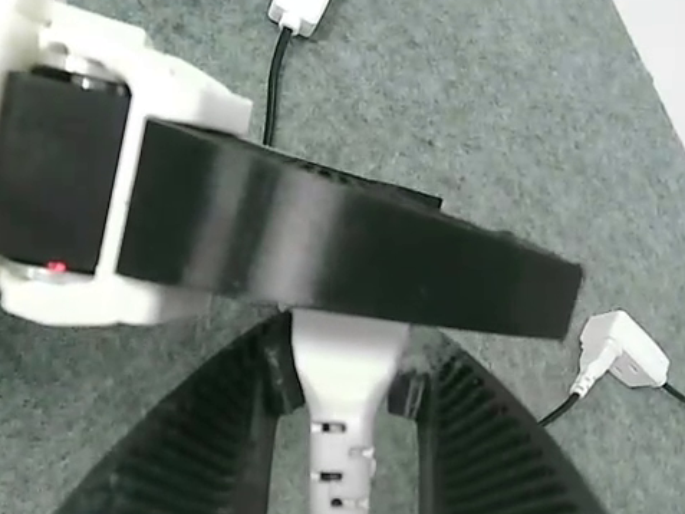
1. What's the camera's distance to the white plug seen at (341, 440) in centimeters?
11.3
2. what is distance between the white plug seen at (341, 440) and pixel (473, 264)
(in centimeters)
3.9
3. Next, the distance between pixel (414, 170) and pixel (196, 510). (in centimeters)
32.2
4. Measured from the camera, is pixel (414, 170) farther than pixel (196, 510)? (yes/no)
Yes
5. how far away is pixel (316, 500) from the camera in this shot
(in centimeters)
11.5
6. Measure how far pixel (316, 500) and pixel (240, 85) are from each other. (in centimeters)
28.7
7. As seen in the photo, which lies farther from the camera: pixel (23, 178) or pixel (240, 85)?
pixel (240, 85)
